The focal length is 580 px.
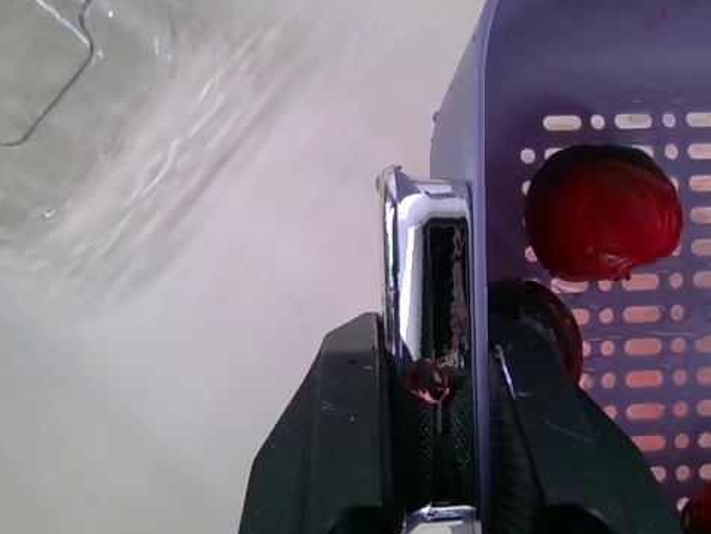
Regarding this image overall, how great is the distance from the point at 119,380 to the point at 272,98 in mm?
145

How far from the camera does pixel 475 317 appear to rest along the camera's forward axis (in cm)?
7.0

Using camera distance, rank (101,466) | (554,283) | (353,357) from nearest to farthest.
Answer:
(353,357)
(554,283)
(101,466)

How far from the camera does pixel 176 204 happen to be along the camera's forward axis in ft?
0.887

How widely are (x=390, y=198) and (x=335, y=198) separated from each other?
18.7cm

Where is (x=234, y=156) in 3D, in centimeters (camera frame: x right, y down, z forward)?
(-5.6, -5.1, 27.2)

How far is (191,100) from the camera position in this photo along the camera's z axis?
0.282 meters

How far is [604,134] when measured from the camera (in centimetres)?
13.3

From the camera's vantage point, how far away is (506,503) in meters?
0.062

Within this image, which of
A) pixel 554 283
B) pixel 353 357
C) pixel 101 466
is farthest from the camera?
pixel 101 466

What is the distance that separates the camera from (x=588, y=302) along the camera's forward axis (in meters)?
0.131

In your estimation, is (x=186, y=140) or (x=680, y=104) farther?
(x=186, y=140)

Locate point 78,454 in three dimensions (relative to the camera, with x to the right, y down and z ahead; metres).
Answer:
(-0.117, 0.079, 0.246)

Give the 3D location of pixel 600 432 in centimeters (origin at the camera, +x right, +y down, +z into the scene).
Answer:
(2.6, 1.8, 6.1)

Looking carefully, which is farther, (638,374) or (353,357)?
(638,374)

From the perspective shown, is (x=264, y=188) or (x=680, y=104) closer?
(x=680, y=104)

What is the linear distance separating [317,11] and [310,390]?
0.844 feet

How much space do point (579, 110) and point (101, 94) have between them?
0.239 meters

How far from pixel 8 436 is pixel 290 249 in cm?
14.6

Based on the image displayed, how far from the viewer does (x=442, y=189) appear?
74 mm

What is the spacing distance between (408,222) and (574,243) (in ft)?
0.185

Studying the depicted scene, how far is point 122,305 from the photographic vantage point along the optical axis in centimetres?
26.1

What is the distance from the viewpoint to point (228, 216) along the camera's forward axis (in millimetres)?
265
